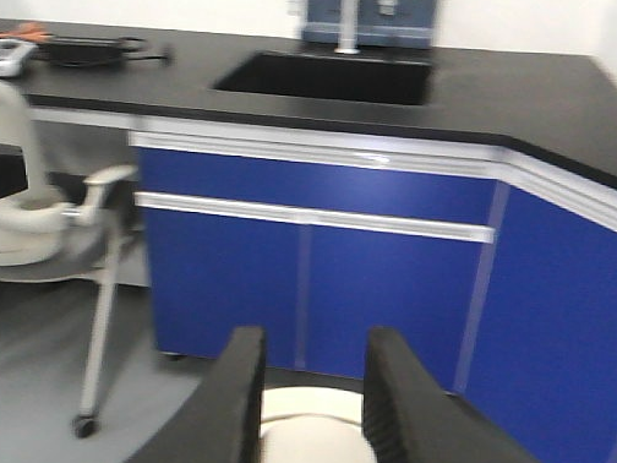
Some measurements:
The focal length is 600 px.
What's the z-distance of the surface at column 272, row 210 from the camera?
132.0 centimeters.
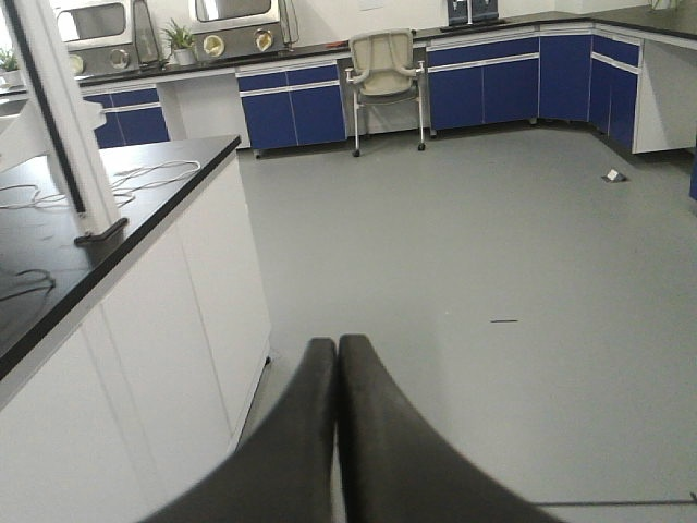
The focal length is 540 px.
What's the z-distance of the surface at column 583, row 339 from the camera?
169.2 centimeters.
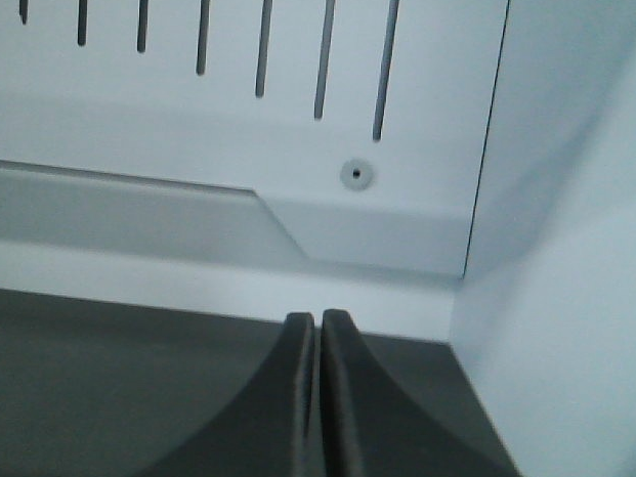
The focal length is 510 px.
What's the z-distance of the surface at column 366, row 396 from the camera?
9.4 centimeters.
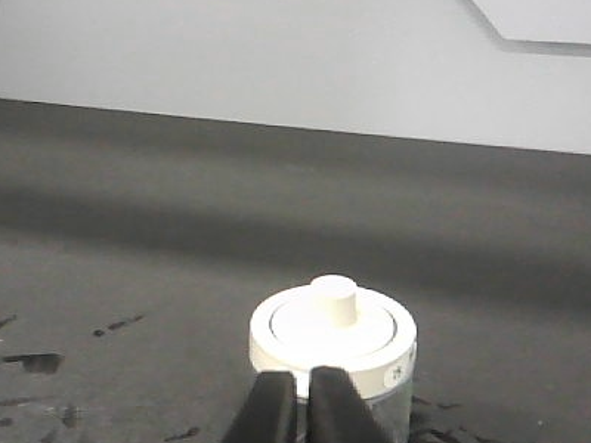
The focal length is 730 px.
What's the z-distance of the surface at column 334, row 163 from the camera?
83.1 centimeters.
